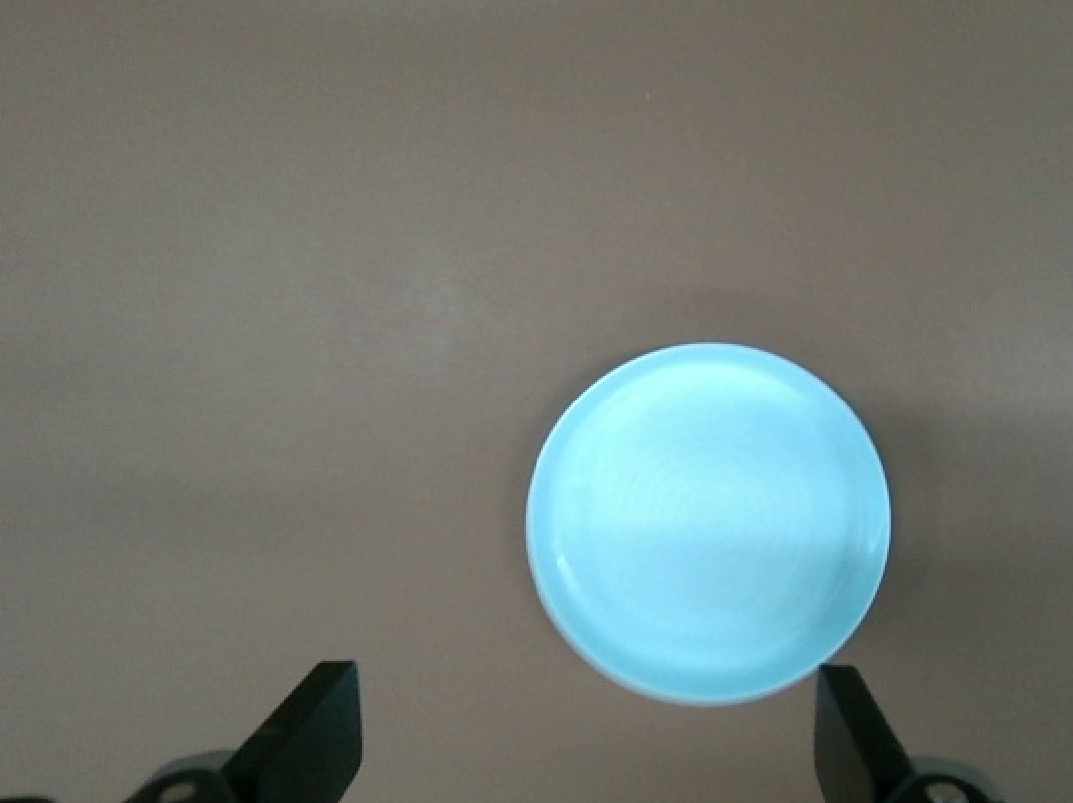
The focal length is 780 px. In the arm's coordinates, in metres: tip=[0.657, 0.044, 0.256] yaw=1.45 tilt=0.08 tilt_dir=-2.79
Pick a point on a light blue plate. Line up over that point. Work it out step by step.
Light blue plate: pixel (712, 508)
Where the gripper would land: (634, 524)
Gap right in the image ≈ 0.041 m
Gap up in the image ≈ 0.008 m
Image right, in the arm's axes = (cos(yaw), sin(yaw)) = (cos(1.45), sin(1.45)) = (0.121, 0.993)
Image up, in the arm's axes = (-sin(yaw), cos(yaw)) = (-0.993, 0.121)
Move = gap right * image right + gap up * image up = 0.041 * (0.121, 0.993) + 0.008 * (-0.993, 0.121) = (-0.003, 0.042) m
New position = tip + move = (0.657, 0.044) + (-0.003, 0.042) = (0.654, 0.086) m
Length of the move = sqrt((-0.003)^2 + 0.042^2) = 0.042 m
Lined up already (within 0.02 m)? 0.042 >= 0.02, so no
